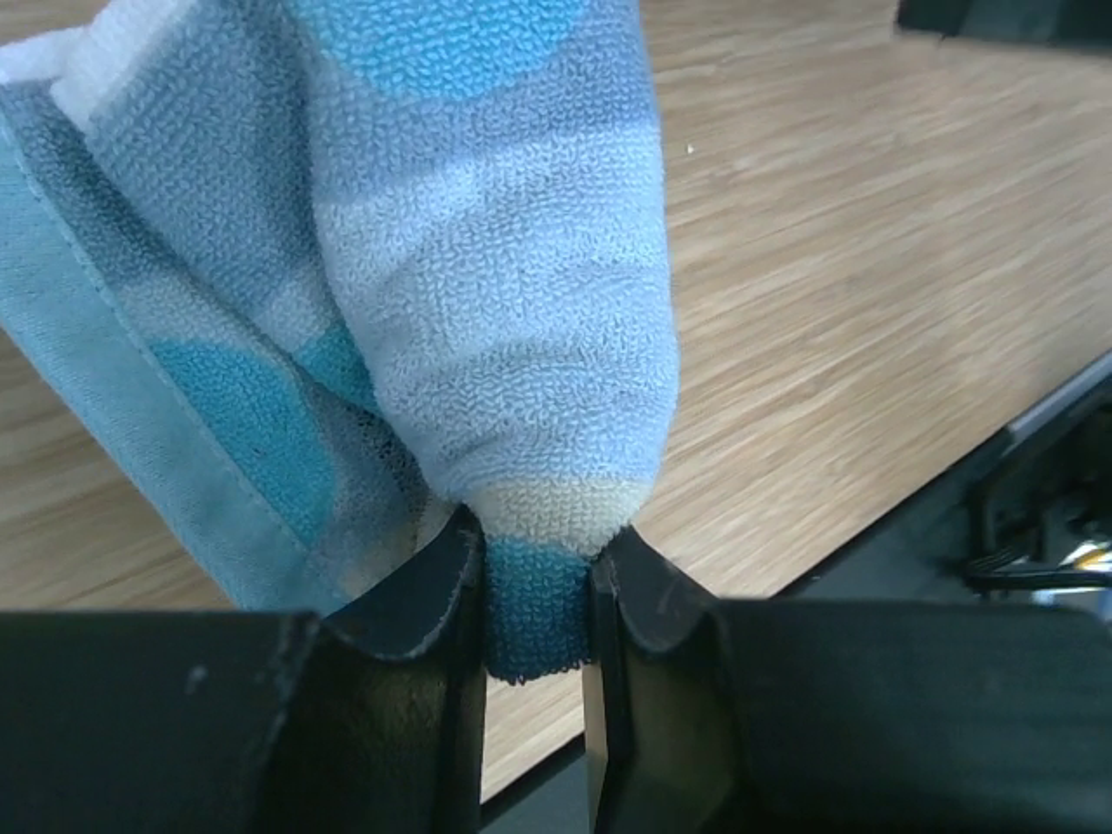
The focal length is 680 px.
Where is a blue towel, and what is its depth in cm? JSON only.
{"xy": [334, 251], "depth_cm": 11.1}
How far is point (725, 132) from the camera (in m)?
0.190
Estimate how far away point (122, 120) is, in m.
0.109
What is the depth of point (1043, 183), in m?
0.287
